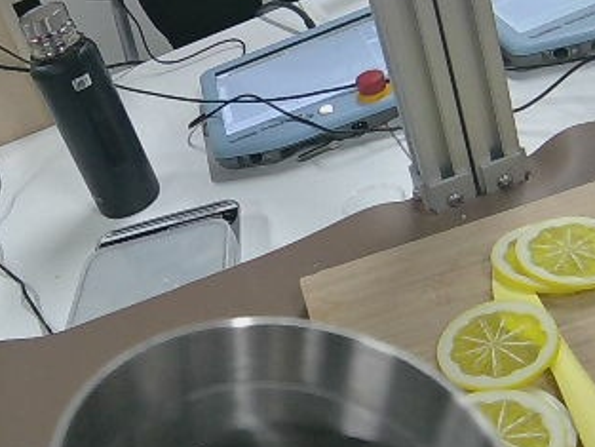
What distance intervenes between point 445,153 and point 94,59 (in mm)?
399

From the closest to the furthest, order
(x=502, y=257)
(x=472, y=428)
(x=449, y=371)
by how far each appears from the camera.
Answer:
(x=472, y=428) < (x=449, y=371) < (x=502, y=257)

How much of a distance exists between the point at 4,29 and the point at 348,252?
69.3cm

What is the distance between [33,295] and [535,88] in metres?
0.521

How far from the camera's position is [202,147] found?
3.221ft

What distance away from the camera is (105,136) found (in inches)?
33.49

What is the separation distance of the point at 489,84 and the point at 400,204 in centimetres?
10.1

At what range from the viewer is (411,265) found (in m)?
0.531

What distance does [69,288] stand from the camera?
834 millimetres

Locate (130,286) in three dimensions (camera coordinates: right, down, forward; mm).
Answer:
(-142, 54, 747)

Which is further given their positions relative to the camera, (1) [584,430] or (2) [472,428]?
(1) [584,430]

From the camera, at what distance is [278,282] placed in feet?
1.898

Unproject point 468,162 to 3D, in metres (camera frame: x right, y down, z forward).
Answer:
(0.106, -0.038, 0.571)

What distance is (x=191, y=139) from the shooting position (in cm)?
100.4

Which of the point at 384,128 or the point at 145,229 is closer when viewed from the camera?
the point at 145,229

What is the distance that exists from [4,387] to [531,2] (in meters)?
0.673

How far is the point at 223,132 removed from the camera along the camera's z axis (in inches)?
36.73

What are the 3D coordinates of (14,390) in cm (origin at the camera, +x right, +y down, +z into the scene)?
(-18.4, 11.0, 56.4)

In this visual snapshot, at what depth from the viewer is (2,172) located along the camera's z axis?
1091 mm

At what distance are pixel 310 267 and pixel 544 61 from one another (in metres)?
0.428

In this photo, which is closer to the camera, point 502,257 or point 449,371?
point 449,371

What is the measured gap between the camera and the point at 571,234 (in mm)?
503

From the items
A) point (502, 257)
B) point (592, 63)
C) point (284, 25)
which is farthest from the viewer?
point (284, 25)
